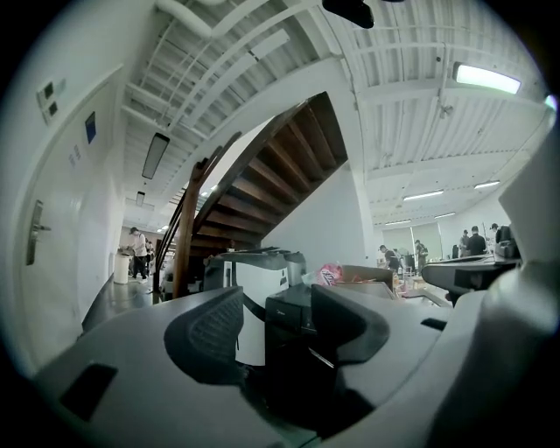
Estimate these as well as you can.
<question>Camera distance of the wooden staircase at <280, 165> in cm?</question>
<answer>Approximately 156 cm</answer>
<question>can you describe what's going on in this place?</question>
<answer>it's a big white indoor workspace with a ribbed ceiling and a dark wooden staircase in the middle. there's a door on the left, some boxy black and white equipment in front of the stairs, and several people in the background on both sides. the gripper's black fingers are in the foreground.</answer>
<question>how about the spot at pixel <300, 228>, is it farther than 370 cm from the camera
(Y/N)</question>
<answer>N</answer>
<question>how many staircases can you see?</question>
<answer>there's one staircase.</answer>
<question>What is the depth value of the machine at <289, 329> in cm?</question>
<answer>Approximately 51 cm</answer>
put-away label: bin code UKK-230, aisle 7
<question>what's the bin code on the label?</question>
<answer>UKK-230</answer>
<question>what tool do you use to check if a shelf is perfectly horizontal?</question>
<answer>a spirit level</answer>
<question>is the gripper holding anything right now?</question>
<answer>no, there's nothing between the two black fingers that it seems to be gripping.</answer>
